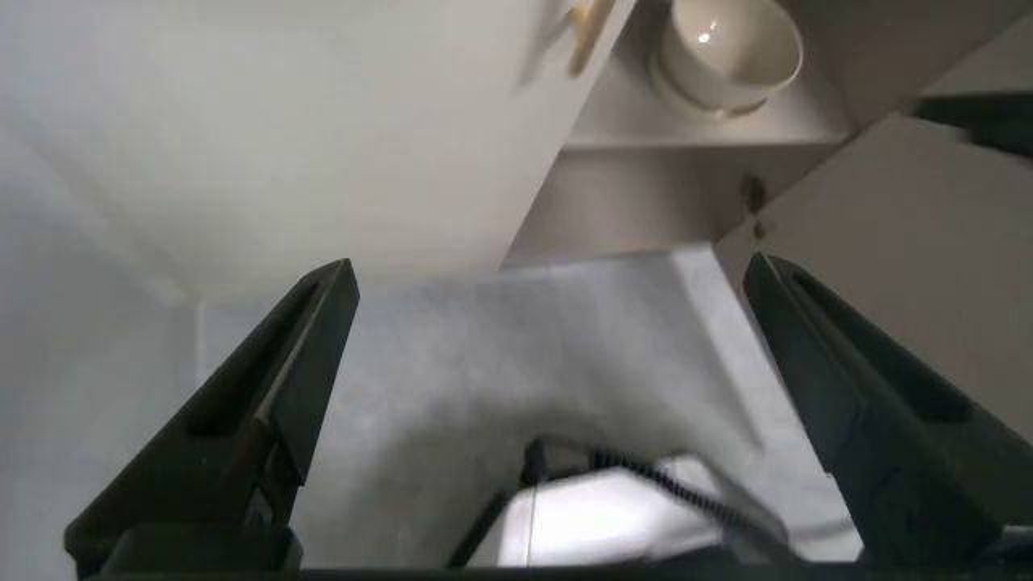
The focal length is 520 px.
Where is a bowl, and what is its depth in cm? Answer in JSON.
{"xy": [735, 47], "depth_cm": 56.2}
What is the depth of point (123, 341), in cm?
51.7
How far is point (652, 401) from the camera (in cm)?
88.5
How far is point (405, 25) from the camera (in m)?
0.314
